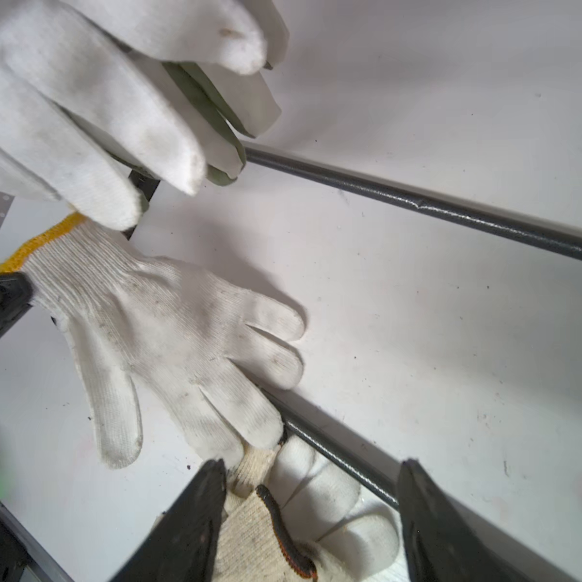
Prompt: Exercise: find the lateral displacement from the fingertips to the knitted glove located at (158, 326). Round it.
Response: My estimate is 11 cm left.

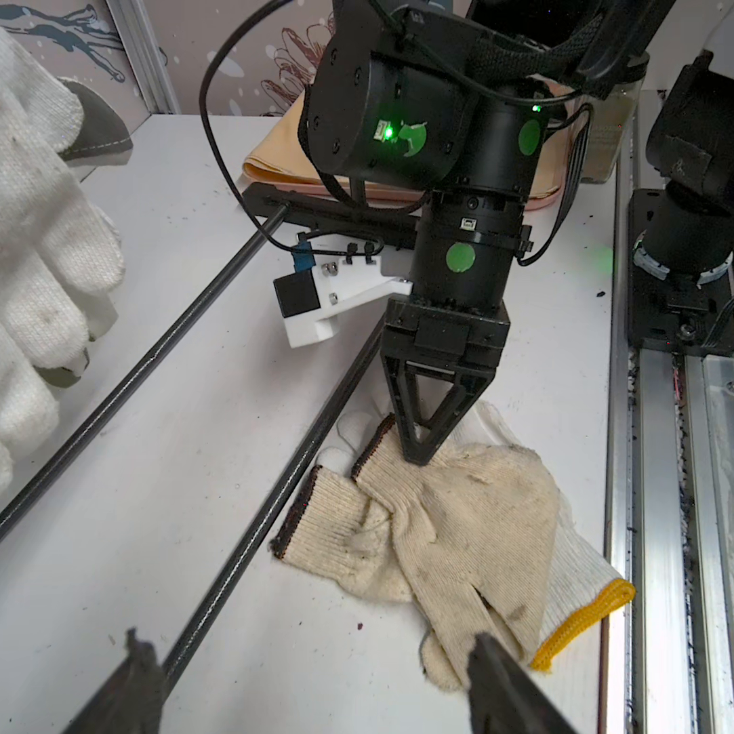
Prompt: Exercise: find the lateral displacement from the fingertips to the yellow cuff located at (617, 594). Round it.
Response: My estimate is 18 cm right.

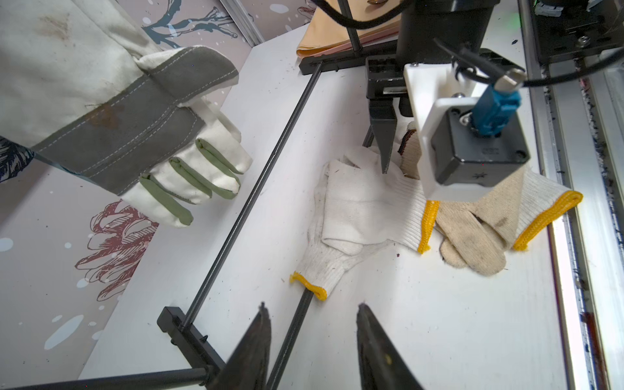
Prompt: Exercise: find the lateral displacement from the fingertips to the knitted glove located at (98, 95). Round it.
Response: My estimate is 19 cm left.

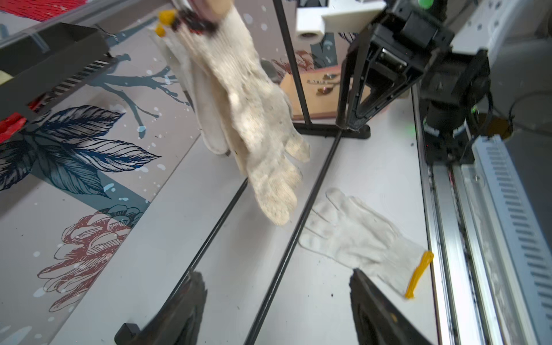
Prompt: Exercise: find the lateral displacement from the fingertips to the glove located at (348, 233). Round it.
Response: My estimate is 13 cm right.

